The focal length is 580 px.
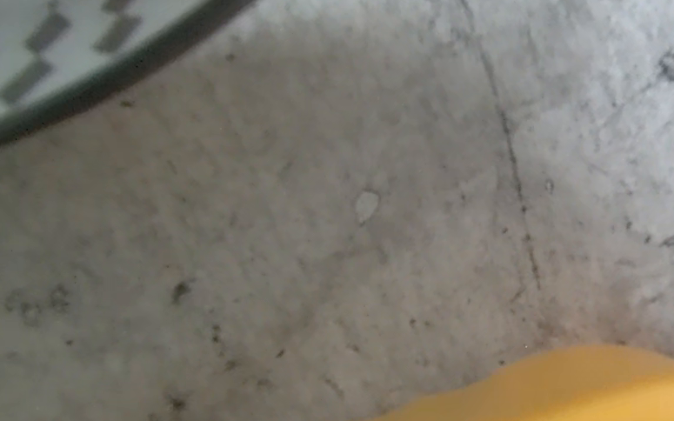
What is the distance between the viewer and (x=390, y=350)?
4.10 inches

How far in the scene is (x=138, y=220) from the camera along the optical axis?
111mm

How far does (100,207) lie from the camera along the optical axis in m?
0.112

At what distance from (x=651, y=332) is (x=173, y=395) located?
0.085 metres

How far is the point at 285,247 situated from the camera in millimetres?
106

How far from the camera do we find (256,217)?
107 mm

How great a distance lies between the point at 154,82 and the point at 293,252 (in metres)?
0.034

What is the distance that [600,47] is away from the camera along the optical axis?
96 mm

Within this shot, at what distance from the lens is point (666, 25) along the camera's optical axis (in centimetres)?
9.3

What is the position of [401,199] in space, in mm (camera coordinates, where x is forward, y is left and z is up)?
(103, -12, 2)

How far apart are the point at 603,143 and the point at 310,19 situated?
54 mm

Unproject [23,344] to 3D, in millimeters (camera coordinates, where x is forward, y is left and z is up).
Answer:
(115, 49, -21)

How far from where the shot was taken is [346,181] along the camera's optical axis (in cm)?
10.4

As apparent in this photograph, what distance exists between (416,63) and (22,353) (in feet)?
0.263

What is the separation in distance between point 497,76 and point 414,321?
0.140 ft

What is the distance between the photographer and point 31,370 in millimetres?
115

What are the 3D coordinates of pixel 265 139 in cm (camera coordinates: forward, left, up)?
(10.7, 1.0, 1.1)

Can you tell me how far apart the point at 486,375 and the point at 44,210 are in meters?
0.078
